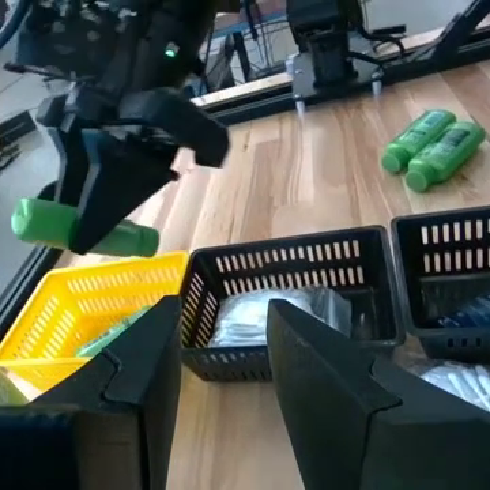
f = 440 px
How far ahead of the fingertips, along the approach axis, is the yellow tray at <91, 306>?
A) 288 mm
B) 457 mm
A
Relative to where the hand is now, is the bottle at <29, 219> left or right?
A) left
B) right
A
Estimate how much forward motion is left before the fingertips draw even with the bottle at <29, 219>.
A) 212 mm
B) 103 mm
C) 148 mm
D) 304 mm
C
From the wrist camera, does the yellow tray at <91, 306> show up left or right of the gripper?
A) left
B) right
A
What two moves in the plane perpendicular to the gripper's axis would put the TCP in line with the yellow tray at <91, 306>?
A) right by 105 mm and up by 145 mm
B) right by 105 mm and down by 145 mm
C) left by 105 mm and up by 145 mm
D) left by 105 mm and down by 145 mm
D
